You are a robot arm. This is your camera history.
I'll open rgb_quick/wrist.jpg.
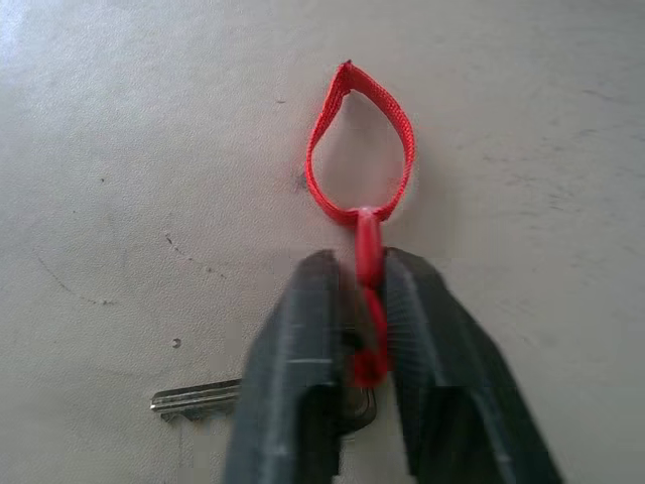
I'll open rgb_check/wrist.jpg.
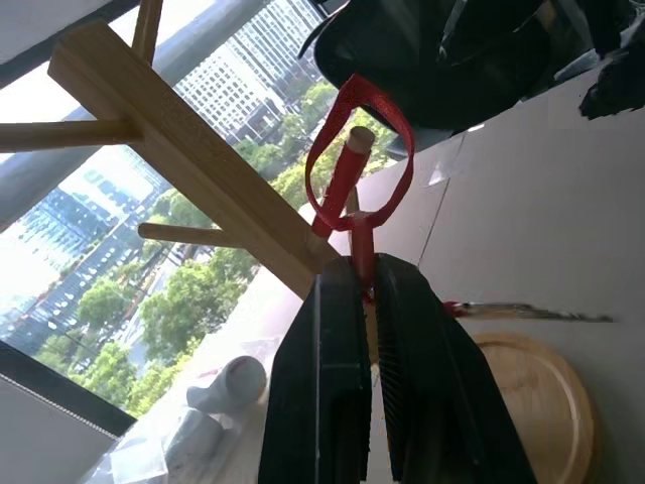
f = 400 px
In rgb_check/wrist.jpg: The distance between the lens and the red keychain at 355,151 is 9.8 cm.
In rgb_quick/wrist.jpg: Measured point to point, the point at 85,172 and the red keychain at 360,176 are 7.6 cm apart.
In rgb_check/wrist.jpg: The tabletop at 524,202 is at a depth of 35.1 cm.
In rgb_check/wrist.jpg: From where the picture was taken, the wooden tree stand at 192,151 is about 15.5 cm away.
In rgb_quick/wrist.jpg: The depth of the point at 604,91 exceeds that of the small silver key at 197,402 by 3.2 cm.
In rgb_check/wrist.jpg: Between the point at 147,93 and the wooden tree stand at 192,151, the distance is 2.7 cm.
